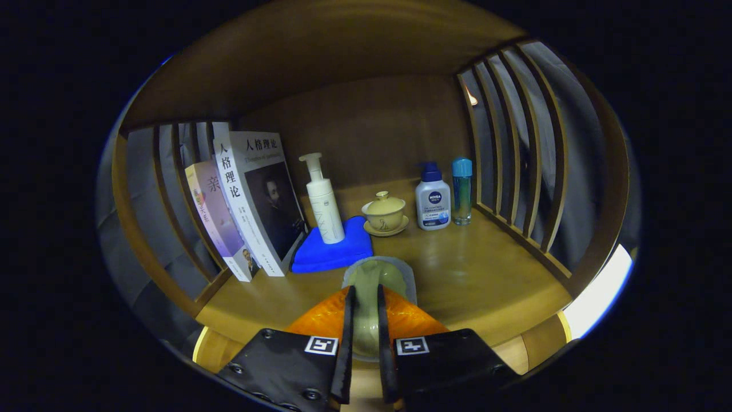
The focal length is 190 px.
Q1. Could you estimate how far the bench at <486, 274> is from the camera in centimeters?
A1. 20.2 cm.

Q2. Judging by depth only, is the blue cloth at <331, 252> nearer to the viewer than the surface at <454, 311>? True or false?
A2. False.

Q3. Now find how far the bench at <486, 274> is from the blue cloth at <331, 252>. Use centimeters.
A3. 23.3 cm.

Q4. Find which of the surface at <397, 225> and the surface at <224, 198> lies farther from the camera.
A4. The surface at <397, 225>.

